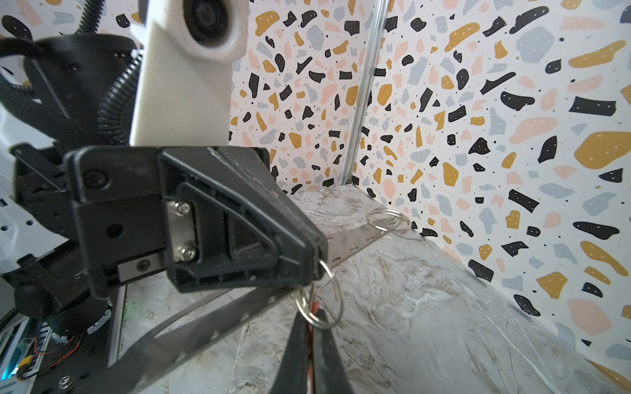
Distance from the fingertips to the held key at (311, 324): 0.013m.
